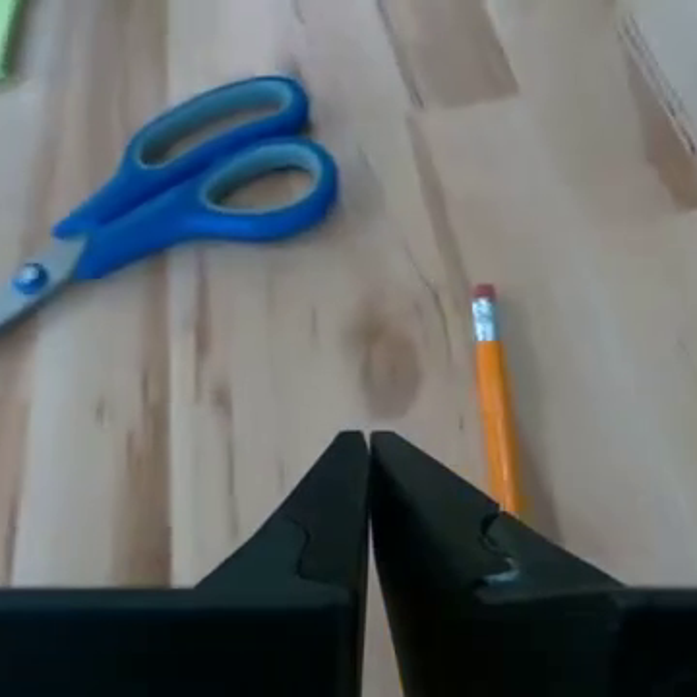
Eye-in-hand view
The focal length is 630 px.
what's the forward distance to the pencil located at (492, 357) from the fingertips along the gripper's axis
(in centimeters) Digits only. 6.9
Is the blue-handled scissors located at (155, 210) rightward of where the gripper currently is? No.
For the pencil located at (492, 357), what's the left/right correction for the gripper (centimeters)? right 3.8
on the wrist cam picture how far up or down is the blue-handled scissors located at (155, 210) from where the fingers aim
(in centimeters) up 2.9
